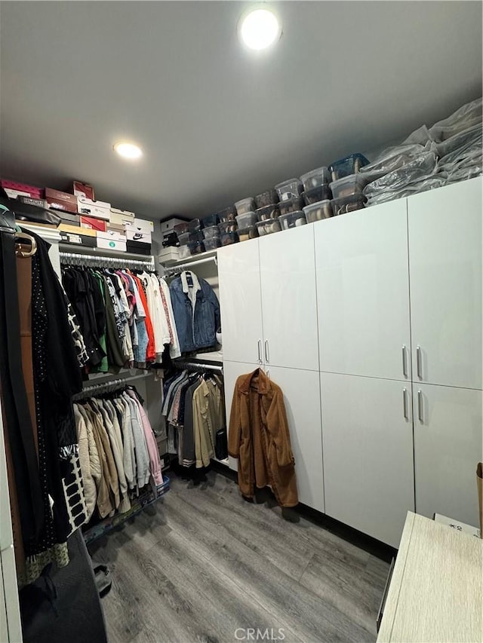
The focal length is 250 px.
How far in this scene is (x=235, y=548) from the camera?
169cm

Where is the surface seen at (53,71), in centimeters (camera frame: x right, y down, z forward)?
(-81, -107, 106)

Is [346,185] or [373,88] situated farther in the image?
[346,185]

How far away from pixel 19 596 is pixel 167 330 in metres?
1.60

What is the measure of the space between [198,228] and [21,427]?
210 centimetres

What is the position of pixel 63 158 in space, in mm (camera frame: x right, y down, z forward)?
(-1180, -1082, 1637)

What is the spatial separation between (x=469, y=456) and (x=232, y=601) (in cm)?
149

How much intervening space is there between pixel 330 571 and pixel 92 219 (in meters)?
2.93

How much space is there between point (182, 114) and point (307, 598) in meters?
2.73

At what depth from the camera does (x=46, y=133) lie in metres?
1.41

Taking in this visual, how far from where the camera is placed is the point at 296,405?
6.11 feet

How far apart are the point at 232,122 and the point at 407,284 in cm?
135

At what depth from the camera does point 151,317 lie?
6.93 feet

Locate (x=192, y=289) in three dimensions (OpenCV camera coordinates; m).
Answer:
(-0.48, -0.32, 2.43)

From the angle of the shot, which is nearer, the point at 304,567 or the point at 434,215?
the point at 434,215

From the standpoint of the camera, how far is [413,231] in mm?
1335

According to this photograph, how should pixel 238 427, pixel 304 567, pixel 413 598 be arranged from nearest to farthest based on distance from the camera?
1. pixel 413 598
2. pixel 304 567
3. pixel 238 427

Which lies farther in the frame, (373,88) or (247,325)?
(247,325)

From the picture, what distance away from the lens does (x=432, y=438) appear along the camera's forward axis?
1.35 metres

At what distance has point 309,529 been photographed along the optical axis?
1.82 metres

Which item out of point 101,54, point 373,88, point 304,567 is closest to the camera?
point 101,54

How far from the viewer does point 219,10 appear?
2.83 feet

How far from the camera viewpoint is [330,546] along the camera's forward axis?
5.51ft
